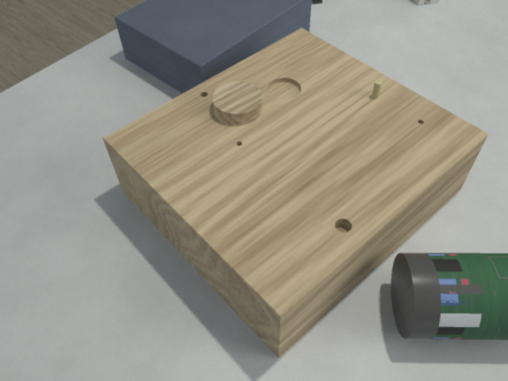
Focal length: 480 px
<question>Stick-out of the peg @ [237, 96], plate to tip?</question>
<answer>11 mm.</answer>
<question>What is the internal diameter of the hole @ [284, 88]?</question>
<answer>26 mm.</answer>
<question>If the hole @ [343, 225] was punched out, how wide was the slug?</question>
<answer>10 mm.</answer>
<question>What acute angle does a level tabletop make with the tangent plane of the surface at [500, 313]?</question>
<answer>48°.</answer>
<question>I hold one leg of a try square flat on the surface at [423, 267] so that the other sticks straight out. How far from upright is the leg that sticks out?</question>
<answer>11°.</answer>
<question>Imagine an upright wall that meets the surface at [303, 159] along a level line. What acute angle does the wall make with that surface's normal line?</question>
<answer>0°.</answer>
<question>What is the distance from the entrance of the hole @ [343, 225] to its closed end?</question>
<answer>8 mm.</answer>
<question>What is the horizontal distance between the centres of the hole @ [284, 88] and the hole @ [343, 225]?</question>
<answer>134 mm.</answer>
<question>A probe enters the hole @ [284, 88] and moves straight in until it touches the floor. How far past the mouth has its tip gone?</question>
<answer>4 mm.</answer>
